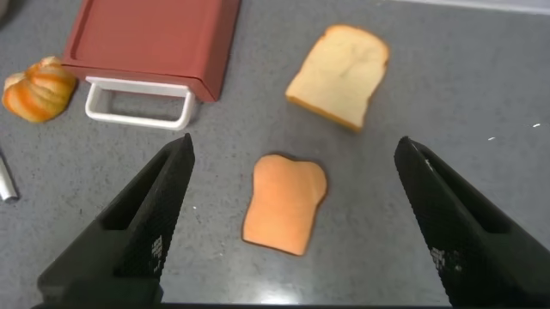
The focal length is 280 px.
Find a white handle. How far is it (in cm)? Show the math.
Pixel: (101, 84)
Endpoints: (137, 124), (141, 82)
Size in pixels = √((141 - 137)² + (124 - 82)²) = 42 px
Actual size ≈ 5.7 cm
Depth = focal length · actual size / size in pixels = 280 · 5.7 / 42 = 38.0 cm
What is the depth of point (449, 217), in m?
0.09
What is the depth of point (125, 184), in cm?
39.7
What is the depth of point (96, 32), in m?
0.37
